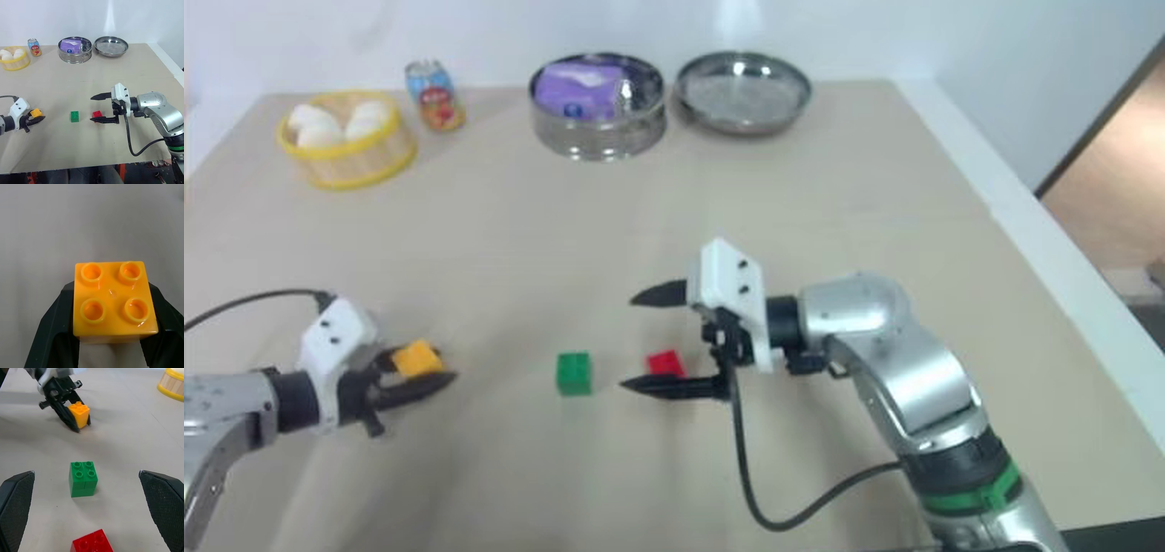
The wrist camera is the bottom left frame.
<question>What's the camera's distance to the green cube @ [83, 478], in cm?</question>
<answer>~17.2 cm</answer>
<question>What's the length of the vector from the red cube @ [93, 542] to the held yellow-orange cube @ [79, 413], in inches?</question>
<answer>~8.3 in</answer>
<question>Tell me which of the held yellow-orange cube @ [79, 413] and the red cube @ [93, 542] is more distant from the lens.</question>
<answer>the held yellow-orange cube</answer>
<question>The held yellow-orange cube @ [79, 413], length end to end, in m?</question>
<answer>~0.045 m</answer>
